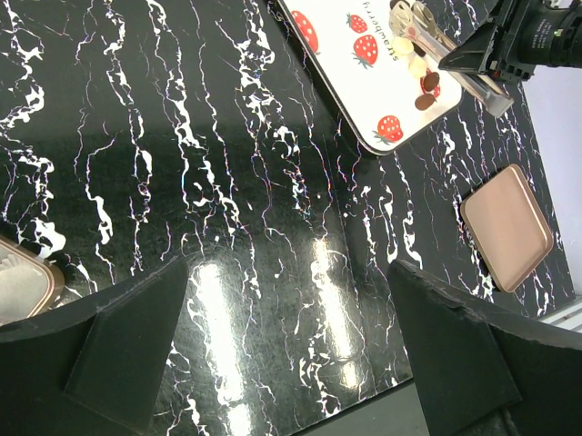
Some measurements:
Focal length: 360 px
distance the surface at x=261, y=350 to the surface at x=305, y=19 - 47.2 cm
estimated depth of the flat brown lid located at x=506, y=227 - 65.0 cm
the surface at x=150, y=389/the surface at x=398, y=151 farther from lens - The surface at x=398, y=151
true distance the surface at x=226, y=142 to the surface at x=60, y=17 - 22.6 cm
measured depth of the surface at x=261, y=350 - 43.7 cm
